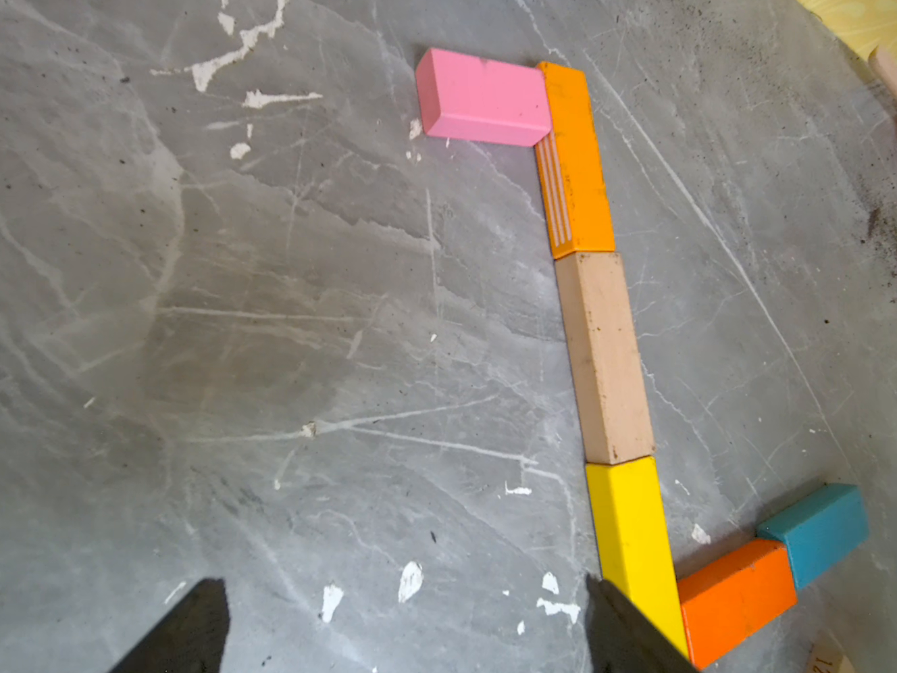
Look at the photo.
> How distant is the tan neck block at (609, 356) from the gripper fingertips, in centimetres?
15.0
